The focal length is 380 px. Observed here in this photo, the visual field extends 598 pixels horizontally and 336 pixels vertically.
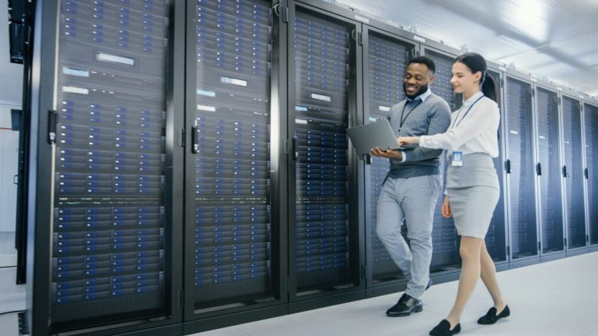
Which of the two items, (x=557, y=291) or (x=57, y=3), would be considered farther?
(x=557, y=291)

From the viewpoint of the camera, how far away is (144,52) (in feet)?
6.65

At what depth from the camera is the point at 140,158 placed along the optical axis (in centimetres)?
198

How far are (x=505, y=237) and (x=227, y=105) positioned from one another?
312cm

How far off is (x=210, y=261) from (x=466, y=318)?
1.52m

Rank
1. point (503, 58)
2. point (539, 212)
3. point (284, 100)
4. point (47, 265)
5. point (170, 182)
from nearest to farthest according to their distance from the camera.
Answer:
1. point (47, 265)
2. point (170, 182)
3. point (284, 100)
4. point (539, 212)
5. point (503, 58)

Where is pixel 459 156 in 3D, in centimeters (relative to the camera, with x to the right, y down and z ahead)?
(81, -6, 191)

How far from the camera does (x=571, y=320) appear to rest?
2136 millimetres

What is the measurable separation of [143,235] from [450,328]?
161 centimetres

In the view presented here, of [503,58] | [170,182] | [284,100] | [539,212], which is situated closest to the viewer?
[170,182]

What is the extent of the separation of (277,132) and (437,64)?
1927 millimetres

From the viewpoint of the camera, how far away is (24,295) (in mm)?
2938

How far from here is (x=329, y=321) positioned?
2.17m

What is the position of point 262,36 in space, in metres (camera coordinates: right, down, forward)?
(-0.23, -0.83, 2.43)

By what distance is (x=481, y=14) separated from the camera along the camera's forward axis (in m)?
5.11

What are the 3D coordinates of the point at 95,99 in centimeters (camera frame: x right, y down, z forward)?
(-99, -33, 187)

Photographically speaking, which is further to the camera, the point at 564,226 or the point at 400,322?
the point at 564,226

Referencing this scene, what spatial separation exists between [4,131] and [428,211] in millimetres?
11256

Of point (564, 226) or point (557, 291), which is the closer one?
point (557, 291)

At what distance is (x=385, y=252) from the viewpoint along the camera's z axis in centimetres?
297

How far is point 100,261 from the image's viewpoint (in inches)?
72.6

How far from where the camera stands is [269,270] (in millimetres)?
2365

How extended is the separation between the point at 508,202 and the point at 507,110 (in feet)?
3.24
